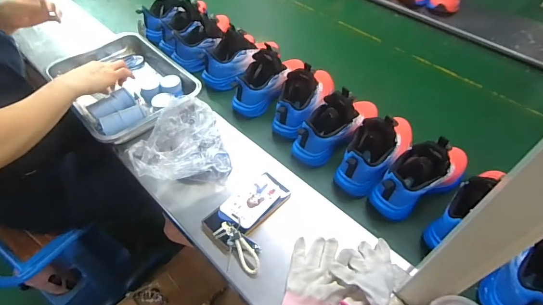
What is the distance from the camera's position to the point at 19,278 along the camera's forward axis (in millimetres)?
745

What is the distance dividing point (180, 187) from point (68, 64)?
19.19 inches

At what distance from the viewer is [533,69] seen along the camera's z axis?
0.995 meters

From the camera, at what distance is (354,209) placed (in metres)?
0.668

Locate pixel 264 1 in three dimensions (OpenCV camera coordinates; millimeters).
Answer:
(-29, -592, 1277)

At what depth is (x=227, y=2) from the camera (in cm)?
132.7

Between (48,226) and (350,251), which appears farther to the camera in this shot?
(48,226)

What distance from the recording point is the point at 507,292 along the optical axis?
0.506 m

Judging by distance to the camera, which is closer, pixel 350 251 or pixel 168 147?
pixel 350 251

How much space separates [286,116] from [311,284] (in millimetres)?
360

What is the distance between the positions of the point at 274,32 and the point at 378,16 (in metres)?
0.410

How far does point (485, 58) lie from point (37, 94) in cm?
125.6

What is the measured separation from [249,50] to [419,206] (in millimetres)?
549

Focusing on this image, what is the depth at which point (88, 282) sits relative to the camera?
3.234 ft

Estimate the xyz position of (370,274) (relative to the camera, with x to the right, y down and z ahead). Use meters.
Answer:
(0.162, 0.198, 0.528)

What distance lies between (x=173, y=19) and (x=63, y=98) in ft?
1.533

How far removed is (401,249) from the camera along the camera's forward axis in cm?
57.6

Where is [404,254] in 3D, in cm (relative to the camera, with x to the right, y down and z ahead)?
(23.1, 17.7, 56.6)

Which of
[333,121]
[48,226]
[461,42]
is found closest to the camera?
[333,121]

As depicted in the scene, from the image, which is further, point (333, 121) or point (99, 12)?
point (99, 12)

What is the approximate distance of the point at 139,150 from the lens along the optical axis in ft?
2.005

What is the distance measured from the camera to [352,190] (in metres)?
0.650

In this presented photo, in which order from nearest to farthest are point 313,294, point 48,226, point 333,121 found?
point 313,294
point 333,121
point 48,226
